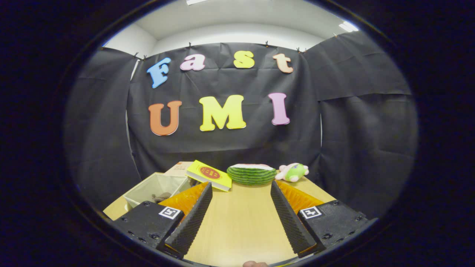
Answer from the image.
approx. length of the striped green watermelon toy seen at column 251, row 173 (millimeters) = 287
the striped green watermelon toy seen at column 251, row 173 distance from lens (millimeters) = 647
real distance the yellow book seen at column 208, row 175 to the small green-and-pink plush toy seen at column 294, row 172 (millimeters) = 490
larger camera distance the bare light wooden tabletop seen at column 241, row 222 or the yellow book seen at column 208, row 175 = yellow book
